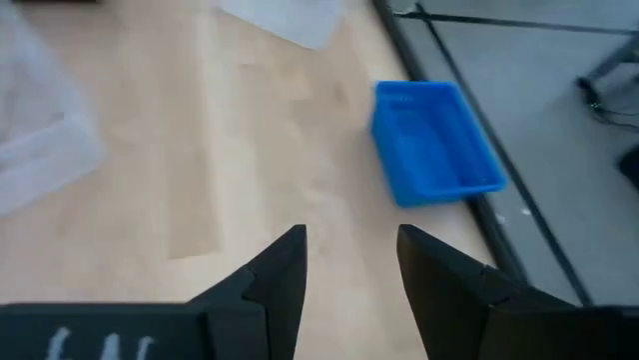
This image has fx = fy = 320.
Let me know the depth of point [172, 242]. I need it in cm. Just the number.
30.2

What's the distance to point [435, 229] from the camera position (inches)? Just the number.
14.8

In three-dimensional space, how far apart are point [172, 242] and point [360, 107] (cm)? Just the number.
28.6

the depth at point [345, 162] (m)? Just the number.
0.392

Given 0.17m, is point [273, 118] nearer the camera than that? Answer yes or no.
No.

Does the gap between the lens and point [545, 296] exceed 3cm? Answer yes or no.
Yes.

